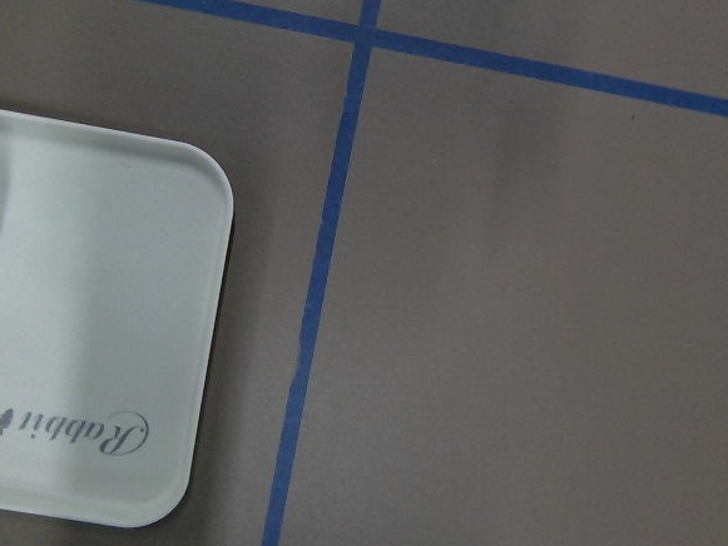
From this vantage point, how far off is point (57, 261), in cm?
Point (57, 261) sits about 33.0 centimetres away.

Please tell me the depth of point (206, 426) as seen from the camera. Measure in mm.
I'd say 346 millimetres.

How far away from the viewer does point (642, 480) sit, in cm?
36.4 centimetres, roughly.

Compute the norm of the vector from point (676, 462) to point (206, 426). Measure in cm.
Around 29.0 centimetres, point to point.

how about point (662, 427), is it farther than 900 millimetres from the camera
No.

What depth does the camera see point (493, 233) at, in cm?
Looks like 34.3 centimetres.

